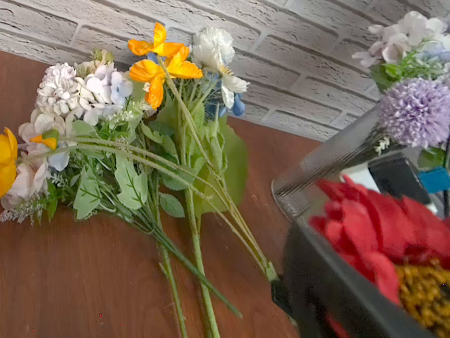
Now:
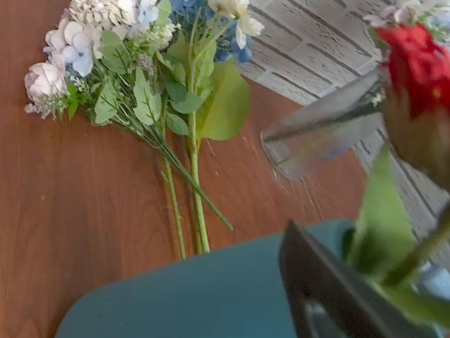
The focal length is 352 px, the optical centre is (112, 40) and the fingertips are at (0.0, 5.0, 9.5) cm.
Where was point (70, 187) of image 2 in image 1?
[58, 306]
